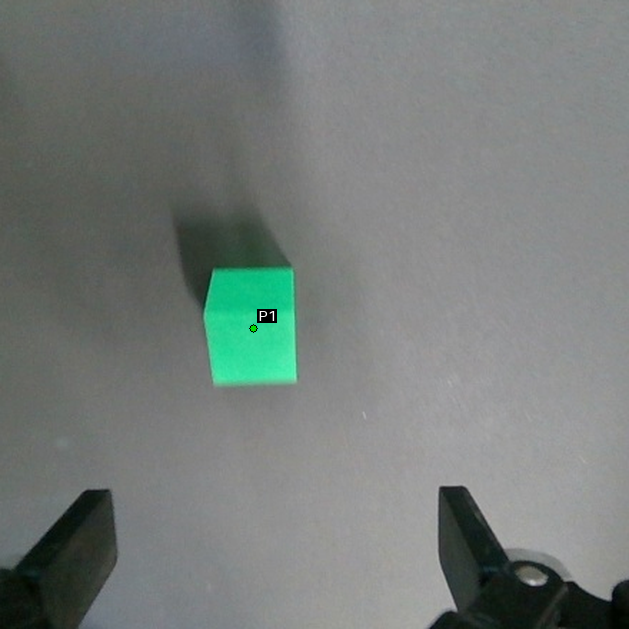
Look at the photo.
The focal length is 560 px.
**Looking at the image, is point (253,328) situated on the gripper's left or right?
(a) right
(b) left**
(b) left

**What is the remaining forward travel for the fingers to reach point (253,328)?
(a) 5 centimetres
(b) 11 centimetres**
(a) 5 centimetres

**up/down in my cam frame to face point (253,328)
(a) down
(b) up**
(b) up

